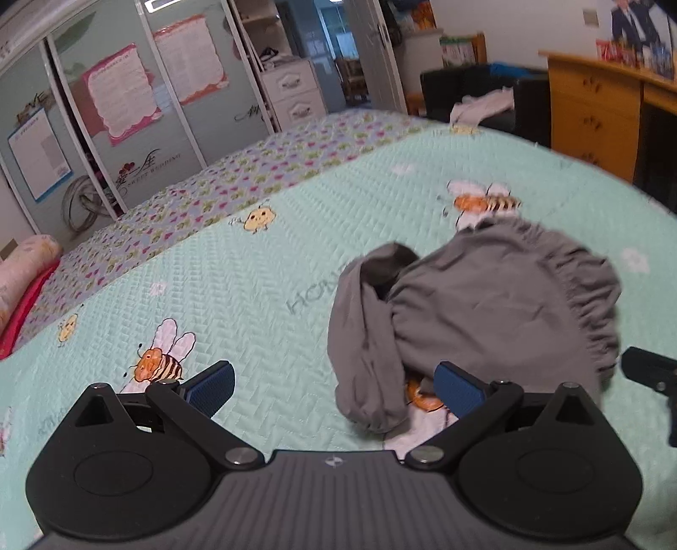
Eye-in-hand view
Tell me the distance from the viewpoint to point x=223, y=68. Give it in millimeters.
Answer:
1706 millimeters
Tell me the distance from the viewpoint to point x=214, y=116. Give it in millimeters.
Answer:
1879 millimeters
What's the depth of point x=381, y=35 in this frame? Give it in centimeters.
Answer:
180.7 centimeters
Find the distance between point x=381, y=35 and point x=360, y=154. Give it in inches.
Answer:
73.9 inches
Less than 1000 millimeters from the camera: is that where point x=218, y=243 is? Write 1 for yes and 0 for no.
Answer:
1
